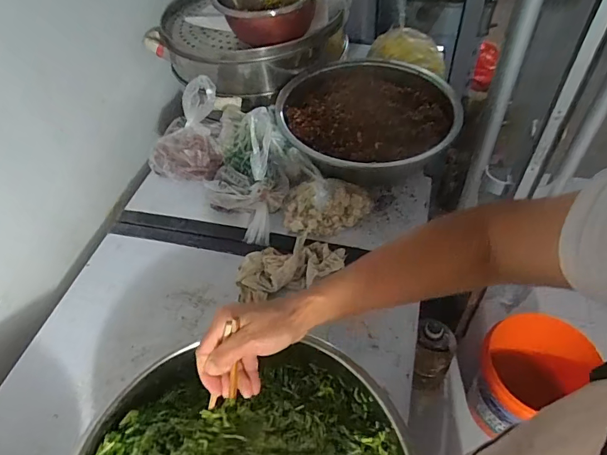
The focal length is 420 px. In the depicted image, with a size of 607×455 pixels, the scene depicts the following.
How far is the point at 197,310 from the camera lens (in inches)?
29.41

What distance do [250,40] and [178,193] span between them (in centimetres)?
41.8

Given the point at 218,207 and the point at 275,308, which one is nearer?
the point at 275,308

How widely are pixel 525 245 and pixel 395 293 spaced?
0.422 feet

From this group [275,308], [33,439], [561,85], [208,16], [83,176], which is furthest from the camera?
[208,16]

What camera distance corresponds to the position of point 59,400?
0.68m

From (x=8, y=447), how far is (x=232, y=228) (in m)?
0.50

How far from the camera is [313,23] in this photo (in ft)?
3.23

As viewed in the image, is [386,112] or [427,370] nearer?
[386,112]

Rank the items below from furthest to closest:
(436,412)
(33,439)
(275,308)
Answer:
(436,412) > (33,439) > (275,308)

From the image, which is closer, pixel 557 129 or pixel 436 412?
pixel 557 129

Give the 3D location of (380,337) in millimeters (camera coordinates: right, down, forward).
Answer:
(127, 184, 701)

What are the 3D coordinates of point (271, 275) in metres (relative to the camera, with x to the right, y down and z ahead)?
(-0.057, 0.086, 0.748)

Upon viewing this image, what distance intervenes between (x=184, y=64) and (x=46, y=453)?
0.85 metres

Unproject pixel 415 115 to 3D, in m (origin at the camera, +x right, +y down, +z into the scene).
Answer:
(0.245, -0.245, 0.920)

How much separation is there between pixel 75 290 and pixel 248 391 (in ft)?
1.66

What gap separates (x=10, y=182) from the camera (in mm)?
814

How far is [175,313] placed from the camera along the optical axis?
2.460 ft

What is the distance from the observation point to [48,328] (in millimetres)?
735

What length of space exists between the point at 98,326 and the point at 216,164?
0.39 metres

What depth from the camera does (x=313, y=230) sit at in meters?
0.82

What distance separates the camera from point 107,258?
2.752ft

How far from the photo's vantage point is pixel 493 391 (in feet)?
3.87
